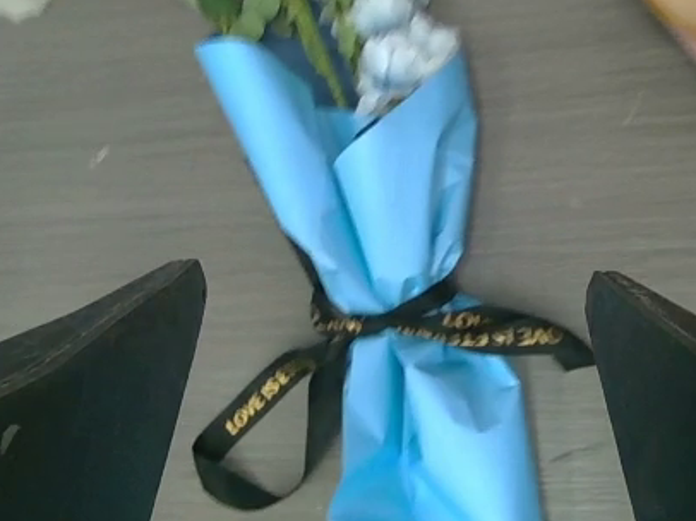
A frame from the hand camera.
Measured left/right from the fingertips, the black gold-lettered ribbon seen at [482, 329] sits 5.1cm to the right.
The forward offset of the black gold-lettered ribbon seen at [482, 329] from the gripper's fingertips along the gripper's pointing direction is 12.4cm.
